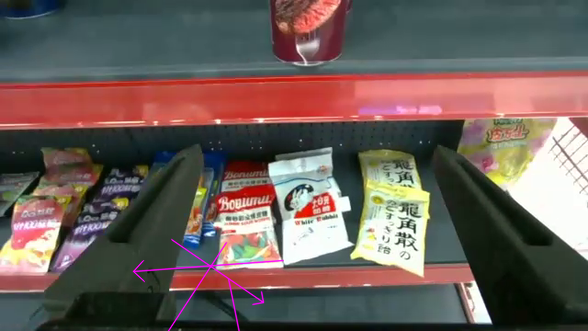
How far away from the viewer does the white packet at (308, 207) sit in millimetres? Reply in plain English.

The photo places the white packet at (308, 207) at a depth of 615 mm.

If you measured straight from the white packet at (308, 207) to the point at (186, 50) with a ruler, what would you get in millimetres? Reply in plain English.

A straight line from the white packet at (308, 207) to the point at (186, 50) would be 400 mm long.

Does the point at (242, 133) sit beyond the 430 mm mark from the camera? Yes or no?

yes

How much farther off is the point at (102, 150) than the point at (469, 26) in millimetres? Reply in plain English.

Seen from the camera, the point at (102, 150) lies further off than the point at (469, 26) by about 420 mm.

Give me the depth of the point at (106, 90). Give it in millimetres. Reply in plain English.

The point at (106, 90) is at a depth of 260 mm.

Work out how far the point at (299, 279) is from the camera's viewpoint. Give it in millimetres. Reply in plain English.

The point at (299, 279) is at a depth of 578 mm.

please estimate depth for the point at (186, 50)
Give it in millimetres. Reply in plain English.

The point at (186, 50) is at a depth of 293 mm.

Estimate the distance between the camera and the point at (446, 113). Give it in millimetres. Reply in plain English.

Looking through the camera, the point at (446, 113) is about 270 mm away.

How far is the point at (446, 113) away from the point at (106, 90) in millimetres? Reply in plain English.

The direct distance between the point at (446, 113) and the point at (106, 90) works out to 298 mm.

